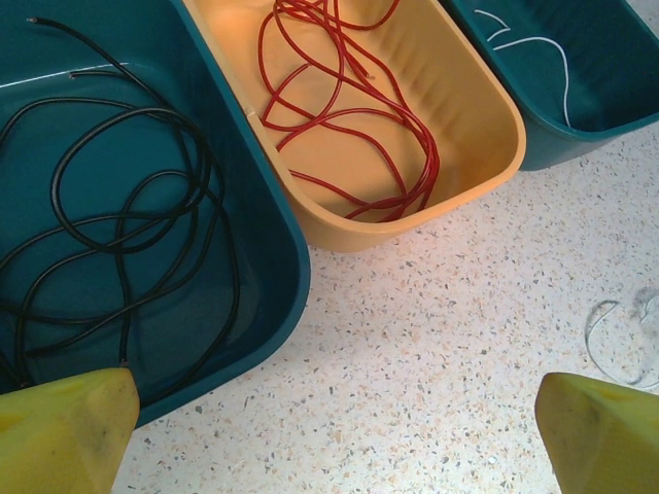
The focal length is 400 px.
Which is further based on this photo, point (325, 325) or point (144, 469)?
point (325, 325)

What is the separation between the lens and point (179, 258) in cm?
23.5

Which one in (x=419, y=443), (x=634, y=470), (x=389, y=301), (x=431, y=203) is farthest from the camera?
(x=431, y=203)

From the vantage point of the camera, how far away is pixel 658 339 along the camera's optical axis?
29.0cm

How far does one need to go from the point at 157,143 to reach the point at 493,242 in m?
0.243

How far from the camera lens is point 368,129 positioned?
0.988ft

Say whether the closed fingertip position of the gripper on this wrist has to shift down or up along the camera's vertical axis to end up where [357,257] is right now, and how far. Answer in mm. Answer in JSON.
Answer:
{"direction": "up", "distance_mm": 27}

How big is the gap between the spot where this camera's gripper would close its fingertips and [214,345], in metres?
0.139

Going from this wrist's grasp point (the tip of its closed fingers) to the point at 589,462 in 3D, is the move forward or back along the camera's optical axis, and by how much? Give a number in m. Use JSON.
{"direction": "back", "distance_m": 0.018}

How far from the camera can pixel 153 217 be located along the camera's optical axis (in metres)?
0.233

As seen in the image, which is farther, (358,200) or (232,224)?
(358,200)

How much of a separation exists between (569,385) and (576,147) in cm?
24.4

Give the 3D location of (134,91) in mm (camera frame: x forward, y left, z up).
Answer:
(271, 133, 106)

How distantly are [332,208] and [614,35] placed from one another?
290 millimetres

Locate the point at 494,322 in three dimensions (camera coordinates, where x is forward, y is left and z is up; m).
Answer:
(0.268, -0.111, -0.051)

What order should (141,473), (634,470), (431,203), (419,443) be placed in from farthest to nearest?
(431,203)
(419,443)
(141,473)
(634,470)

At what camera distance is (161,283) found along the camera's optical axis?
8.93 inches

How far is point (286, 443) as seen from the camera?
0.215 m

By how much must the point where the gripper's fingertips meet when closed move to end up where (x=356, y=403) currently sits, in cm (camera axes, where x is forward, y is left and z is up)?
(13.7, -1.4, -5.6)

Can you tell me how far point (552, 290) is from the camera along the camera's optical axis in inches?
11.28

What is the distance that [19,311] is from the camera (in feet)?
0.673

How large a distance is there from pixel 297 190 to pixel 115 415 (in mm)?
132

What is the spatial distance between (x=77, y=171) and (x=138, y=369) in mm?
128

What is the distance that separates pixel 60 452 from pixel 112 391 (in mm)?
16

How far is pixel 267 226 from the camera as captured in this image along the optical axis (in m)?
0.215

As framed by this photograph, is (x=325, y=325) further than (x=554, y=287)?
No

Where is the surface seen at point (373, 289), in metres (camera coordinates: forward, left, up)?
(0.258, -0.028, -0.028)
